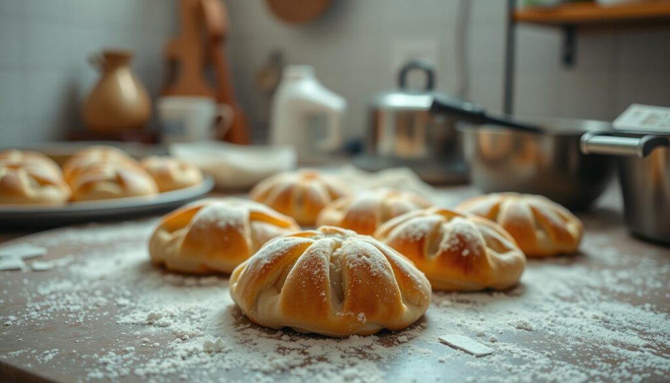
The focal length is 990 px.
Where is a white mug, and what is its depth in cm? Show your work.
Pixel: (192, 118)
Edge pixels: (158, 117), (231, 119)
Apparent size = sqrt((231 - 158)^2 + (119 - 117)^2) = 73 px
Actual size: about 11.7 cm
Distance = focal length * actual size / apparent size = 990 * 11.7 / 73 = 158.7 cm
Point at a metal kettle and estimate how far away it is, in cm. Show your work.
Pixel: (413, 131)
Edge pixels: (400, 71), (439, 183)
Apparent size = sqrt((439 - 400)^2 + (183 - 71)^2) = 119 px
Actual size: about 16.8 cm
Distance = focal length * actual size / apparent size = 990 * 16.8 / 119 = 139.8 cm
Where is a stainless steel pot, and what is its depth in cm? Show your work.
Pixel: (530, 154)
Edge pixels: (430, 109), (609, 181)
Apparent size = sqrt((609 - 430)^2 + (181 - 109)^2) = 193 px
Actual size: about 23.3 cm
Distance = focal length * actual size / apparent size = 990 * 23.3 / 193 = 119.5 cm
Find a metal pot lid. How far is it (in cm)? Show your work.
Pixel: (408, 93)
Edge pixels: (374, 108), (434, 76)
Apparent size = sqrt((434 - 374)^2 + (108 - 76)^2) = 68 px
Actual size: about 9.5 cm
Distance = focal length * actual size / apparent size = 990 * 9.5 / 68 = 138.3 cm
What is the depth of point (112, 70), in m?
1.569
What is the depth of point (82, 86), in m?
1.635
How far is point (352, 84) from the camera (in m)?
1.731
